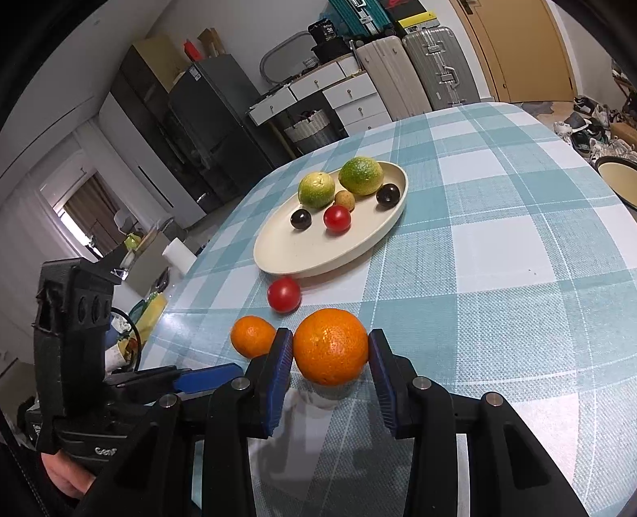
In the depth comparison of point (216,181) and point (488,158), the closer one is point (488,158).
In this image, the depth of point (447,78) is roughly 1.256 m.
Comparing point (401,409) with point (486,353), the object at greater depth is point (486,353).
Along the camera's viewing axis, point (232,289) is 0.316 m out.
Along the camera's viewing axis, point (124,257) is 1.200 m out.
